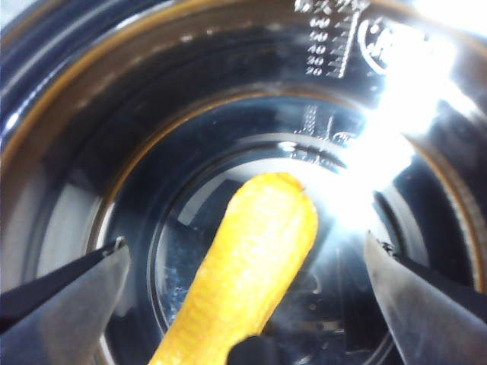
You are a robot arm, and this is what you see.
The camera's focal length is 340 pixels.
Estimate the straight-line distance from the gripper tips to the yellow corn @ (264,239). Answer in inches.
=> 0.3 in
